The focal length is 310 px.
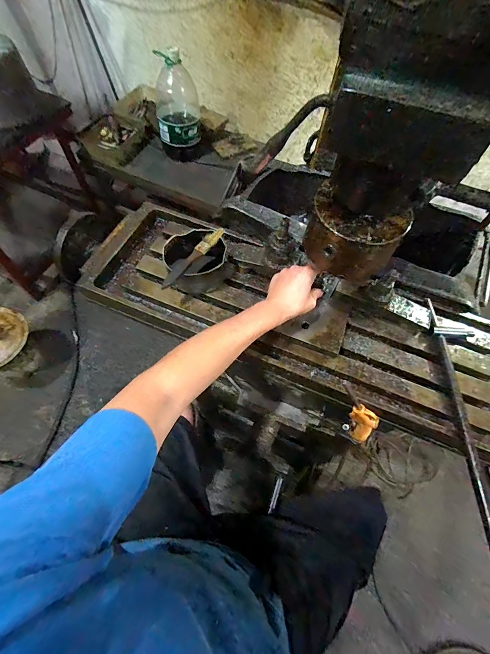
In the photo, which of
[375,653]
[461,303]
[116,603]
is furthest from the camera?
[375,653]

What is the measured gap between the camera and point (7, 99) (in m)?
1.10

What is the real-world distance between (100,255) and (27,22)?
1.63 m

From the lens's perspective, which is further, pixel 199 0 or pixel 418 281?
pixel 199 0

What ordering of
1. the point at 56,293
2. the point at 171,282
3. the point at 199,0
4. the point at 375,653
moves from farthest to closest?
1. the point at 56,293
2. the point at 199,0
3. the point at 375,653
4. the point at 171,282

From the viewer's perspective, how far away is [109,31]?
1550 millimetres

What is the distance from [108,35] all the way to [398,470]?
242.4cm

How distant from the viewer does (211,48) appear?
4.585 ft

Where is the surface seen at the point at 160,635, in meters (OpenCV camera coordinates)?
(-0.060, 0.219, 0.222)

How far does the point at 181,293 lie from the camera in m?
0.56

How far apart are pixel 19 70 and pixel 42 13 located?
25.66 inches

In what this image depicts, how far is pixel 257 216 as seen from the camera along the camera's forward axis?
64.9 centimetres

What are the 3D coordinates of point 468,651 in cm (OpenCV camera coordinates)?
(70.8, 102.5, 98.6)

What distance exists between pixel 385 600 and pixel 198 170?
190.0 centimetres

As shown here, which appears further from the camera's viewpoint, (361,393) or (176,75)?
(176,75)

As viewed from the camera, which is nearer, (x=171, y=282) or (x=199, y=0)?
(x=171, y=282)

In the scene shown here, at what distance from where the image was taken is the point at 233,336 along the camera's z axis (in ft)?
1.31

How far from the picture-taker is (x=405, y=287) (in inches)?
23.06

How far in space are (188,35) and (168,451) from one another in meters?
1.71

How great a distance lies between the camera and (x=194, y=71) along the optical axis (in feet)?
4.92

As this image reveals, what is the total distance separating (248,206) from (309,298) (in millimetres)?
290

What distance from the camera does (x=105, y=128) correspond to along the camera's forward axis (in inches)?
54.23

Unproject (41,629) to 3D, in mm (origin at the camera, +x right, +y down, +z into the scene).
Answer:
(-110, 163, 168)
